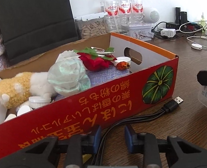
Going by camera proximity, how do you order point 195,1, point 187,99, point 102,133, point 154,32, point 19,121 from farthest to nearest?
point 195,1 > point 154,32 > point 187,99 > point 102,133 > point 19,121

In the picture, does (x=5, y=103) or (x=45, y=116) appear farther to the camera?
(x=5, y=103)

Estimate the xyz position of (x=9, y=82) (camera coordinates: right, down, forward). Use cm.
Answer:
(-16.6, -0.6, 20.0)

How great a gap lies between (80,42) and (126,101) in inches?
8.97

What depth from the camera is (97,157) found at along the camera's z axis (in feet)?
0.442

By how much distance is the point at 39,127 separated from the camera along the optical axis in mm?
131

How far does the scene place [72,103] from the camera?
0.134 meters

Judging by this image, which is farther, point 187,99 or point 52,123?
point 187,99

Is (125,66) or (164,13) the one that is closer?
(125,66)

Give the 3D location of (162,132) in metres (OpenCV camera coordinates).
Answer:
(0.075, 0.061, 0.155)

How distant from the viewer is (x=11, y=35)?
36.6 centimetres

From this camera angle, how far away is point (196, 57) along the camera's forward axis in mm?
327

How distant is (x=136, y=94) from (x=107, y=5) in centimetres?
45.1

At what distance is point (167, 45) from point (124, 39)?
0.227 meters

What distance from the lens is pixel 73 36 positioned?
17.22 inches

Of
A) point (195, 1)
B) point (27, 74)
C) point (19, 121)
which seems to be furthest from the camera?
point (195, 1)

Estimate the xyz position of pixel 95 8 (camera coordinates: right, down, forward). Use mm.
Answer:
(-40, -322, 519)

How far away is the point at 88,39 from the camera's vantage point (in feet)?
1.109

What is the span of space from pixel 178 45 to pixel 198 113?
34.1 centimetres

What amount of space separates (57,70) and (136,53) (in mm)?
167

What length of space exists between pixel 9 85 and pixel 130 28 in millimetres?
432

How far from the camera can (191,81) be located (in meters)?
0.236

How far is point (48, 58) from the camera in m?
0.320
